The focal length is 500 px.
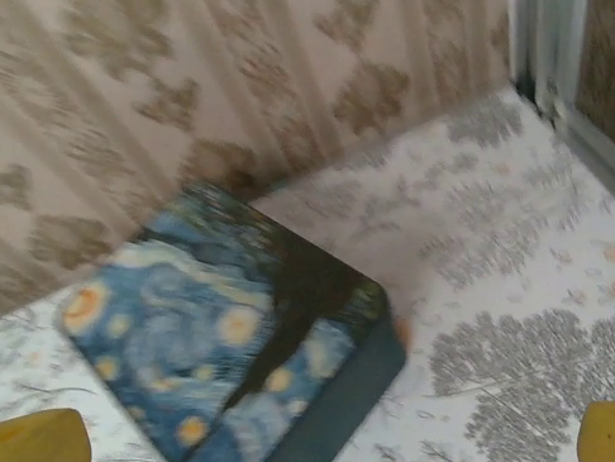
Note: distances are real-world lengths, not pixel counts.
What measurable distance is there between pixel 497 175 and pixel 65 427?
0.33m

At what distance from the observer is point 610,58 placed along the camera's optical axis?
338 millimetres

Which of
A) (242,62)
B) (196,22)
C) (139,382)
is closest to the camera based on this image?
(139,382)

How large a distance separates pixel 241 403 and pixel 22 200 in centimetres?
26.1

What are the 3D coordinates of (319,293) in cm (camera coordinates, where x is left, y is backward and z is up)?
(-0.6, -25.2, -3.2)

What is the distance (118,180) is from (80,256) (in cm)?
9.2

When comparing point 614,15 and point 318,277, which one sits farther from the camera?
point 614,15

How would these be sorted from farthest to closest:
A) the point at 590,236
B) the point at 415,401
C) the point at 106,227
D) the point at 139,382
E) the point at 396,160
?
the point at 106,227 → the point at 396,160 → the point at 590,236 → the point at 415,401 → the point at 139,382

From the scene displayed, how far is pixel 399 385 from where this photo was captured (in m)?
0.29

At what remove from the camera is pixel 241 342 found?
24.9 cm

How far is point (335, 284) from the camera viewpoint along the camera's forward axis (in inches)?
9.94

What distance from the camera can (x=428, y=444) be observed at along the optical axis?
262mm

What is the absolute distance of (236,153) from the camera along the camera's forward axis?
0.41 m

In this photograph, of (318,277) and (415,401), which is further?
(415,401)

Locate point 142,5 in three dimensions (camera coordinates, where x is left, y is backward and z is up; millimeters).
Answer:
(101, -307, 138)

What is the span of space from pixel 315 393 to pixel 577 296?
16.9cm

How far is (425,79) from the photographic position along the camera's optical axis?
404 mm

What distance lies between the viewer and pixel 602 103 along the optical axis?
36.8 cm

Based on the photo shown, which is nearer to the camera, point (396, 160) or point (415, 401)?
point (415, 401)

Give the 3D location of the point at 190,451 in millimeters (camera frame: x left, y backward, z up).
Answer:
(53, -224, -100)

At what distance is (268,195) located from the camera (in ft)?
1.36

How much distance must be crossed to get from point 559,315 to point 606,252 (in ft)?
0.17

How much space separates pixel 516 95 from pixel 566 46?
0.159ft
